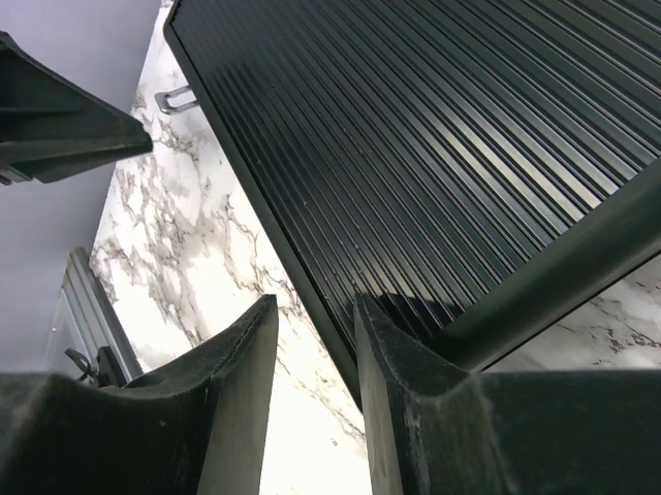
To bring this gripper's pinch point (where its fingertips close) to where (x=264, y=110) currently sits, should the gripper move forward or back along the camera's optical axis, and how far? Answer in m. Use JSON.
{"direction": "forward", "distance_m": 0.050}

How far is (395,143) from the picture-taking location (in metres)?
0.147

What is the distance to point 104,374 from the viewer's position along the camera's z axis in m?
0.462

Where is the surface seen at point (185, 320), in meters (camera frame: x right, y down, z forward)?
(-0.134, 0.064, 0.366)

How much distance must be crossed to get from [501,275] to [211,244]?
27.2 centimetres

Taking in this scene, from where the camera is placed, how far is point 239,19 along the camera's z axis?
0.727 feet

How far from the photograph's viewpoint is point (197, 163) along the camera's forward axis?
1.199ft

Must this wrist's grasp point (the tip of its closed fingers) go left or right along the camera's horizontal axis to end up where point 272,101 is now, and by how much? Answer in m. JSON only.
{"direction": "left", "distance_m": 0.024}

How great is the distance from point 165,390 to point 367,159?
11.3 cm

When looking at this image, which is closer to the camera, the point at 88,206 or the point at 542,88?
the point at 542,88

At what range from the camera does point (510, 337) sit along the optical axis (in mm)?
123

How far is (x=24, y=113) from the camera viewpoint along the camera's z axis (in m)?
0.231

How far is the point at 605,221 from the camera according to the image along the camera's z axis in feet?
0.337

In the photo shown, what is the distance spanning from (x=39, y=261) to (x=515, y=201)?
25.95 inches

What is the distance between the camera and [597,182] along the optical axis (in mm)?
105

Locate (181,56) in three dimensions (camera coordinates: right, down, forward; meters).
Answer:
(-0.099, -0.126, 0.262)

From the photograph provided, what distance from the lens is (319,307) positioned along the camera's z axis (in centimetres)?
16.8

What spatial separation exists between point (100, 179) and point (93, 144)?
34.1cm

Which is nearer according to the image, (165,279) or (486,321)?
(486,321)

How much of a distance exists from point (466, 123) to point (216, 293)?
26.0cm

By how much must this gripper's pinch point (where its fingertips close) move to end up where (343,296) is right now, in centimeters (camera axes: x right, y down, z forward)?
(1.0, -0.1, 1.1)

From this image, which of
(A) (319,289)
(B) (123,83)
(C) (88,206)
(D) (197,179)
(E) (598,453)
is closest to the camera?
(E) (598,453)

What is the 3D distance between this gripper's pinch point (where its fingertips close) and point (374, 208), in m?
0.041

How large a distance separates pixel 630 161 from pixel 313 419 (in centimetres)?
21.8

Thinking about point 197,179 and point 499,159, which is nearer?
point 499,159

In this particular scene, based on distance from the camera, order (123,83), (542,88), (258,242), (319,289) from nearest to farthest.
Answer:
1. (542,88)
2. (319,289)
3. (258,242)
4. (123,83)

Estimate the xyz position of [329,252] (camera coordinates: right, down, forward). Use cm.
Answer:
(-0.1, 0.1, 16.6)
